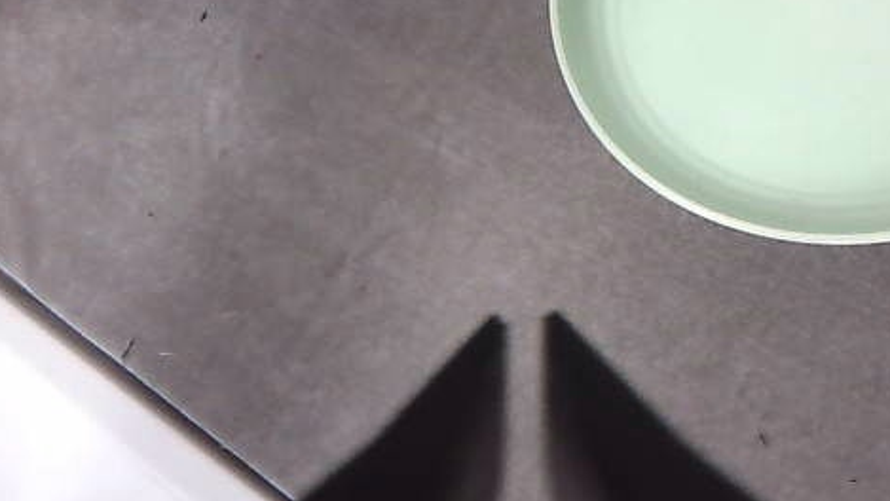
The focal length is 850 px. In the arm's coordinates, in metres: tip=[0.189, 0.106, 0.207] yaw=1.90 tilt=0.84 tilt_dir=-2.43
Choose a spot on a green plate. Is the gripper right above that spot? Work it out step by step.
Green plate: at (834, 6)
Where the gripper would land: (732, 429)
Error right in the picture ≈ 0.050 m
Error up in the picture ≈ 0.146 m
Picture right, in the arm's axes = (cos(yaw), sin(yaw)) = (cos(1.90), sin(1.90)) = (-0.323, 0.946)
Picture up, in the arm's axes = (-sin(yaw), cos(yaw)) = (-0.946, -0.323)
Move = error right × picture right + error up × picture up = 0.050 × (-0.323, 0.946) + 0.146 × (-0.946, -0.323) = (-0.154, 0.000) m
Goal = tip + move = (0.189, 0.106) + (-0.154, 0.000) = (0.035, 0.106) m
Distance to move = √((-0.154)² + 0.000²) = 0.154 m
Lined up (within 0.02 m)? 0.154 ≥ 0.02, so no
